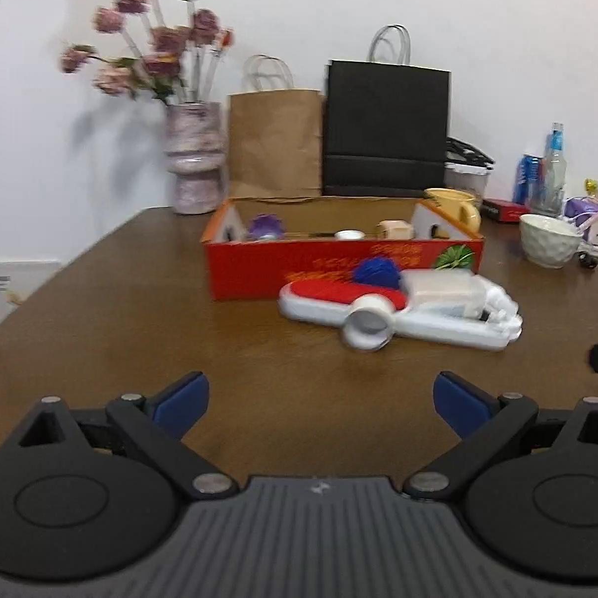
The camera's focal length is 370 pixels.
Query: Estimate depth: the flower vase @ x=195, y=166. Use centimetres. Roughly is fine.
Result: 70cm from the camera.
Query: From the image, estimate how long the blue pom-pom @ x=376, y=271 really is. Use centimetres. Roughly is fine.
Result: It measures roughly 5cm.
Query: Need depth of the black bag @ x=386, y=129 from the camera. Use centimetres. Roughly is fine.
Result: It's roughly 69cm from the lens.
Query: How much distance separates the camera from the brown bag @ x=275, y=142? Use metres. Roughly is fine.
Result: About 0.74m from the camera.
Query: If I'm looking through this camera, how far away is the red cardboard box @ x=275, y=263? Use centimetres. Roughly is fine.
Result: 40cm.
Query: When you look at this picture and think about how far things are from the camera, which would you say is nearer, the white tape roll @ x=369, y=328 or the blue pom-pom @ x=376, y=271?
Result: Looks like the white tape roll.
